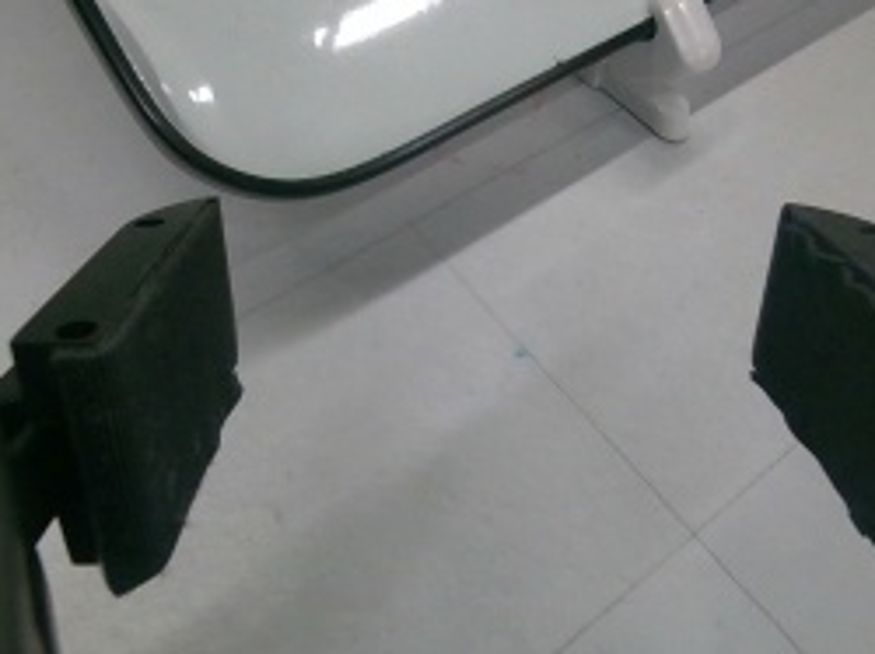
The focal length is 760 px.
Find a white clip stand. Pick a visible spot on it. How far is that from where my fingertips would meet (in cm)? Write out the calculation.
Where the fingertips would meet: pixel (485, 289), depth ≈ 10.8 cm
White clip stand: pixel (645, 71), depth ≈ 18.8 cm
Ahead = object depth - fingertip depth = 18.8 - 10.8 = 8.0 cm
Right of the fingertips ≈ 4.3 cm
Down from the fingertips ≈ -5.8 cm
Straight-line distance = √(ahead² + right² + down²) = √(8.0² + 4.3² + (-5.8)²) = 10.8 cm
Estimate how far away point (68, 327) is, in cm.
7.6
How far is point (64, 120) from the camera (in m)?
0.195
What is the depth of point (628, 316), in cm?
16.9
